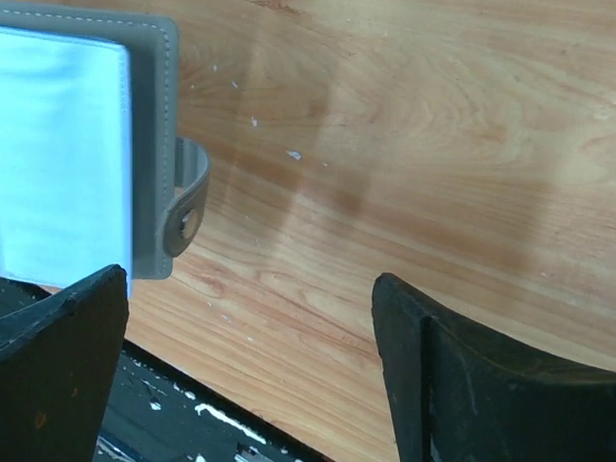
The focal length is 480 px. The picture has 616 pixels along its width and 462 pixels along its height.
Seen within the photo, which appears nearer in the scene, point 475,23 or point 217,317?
point 475,23

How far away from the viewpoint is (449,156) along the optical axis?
20.0 cm

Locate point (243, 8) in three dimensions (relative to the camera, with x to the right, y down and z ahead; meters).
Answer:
(-0.031, -0.106, 0.222)

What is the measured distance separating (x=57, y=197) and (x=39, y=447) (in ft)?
0.29

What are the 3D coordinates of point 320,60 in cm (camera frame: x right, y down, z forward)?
(0.5, -7.6, 21.2)

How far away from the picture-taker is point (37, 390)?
87 mm

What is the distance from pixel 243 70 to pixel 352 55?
5.4 cm

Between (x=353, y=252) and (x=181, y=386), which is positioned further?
(x=181, y=386)

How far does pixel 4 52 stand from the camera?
0.13 meters

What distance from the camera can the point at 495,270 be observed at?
0.20 m

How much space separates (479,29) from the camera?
7.43 inches

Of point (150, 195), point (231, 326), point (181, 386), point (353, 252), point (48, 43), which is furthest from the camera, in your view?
point (181, 386)

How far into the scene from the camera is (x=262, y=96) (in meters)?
0.23

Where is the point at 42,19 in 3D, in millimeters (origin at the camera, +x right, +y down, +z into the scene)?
(-77, -62, 130)

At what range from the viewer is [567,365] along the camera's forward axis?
0.08 m

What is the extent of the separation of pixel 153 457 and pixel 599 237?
0.863 feet

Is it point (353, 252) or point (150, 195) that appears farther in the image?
point (353, 252)

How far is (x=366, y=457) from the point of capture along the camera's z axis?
0.23 m

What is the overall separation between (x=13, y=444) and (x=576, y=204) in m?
0.19

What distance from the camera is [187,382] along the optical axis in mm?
269

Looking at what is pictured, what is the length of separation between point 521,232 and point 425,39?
8.6cm

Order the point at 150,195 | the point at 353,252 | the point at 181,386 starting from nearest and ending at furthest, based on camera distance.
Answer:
the point at 150,195, the point at 353,252, the point at 181,386
